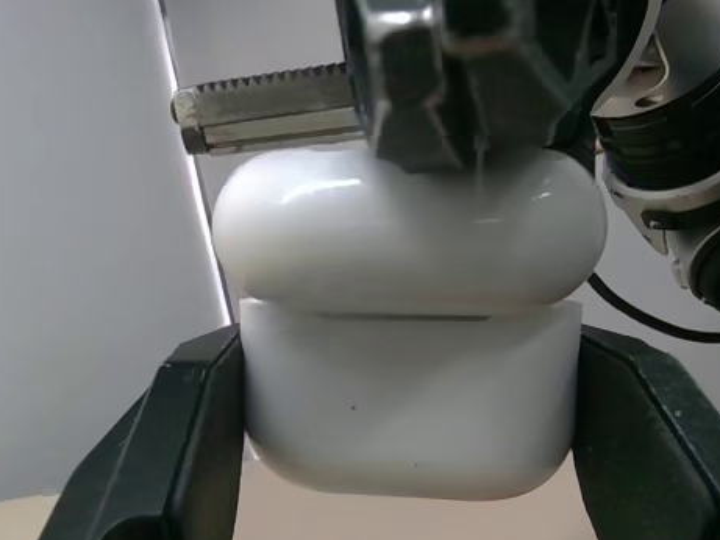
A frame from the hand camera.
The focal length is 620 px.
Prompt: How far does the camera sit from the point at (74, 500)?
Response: Looks like 5.9 centimeters.

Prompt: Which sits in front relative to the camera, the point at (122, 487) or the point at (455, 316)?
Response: It's the point at (122, 487).

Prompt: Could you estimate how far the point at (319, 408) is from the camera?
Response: 8.5 centimeters or so.

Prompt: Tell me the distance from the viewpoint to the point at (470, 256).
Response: Depth: 7.3 centimeters.

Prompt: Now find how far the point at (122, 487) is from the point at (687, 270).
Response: Approximately 26.3 centimeters.

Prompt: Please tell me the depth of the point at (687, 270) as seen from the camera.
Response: Maybe 26.4 centimeters.

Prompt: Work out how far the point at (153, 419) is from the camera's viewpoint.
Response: 6.7 centimeters, roughly.

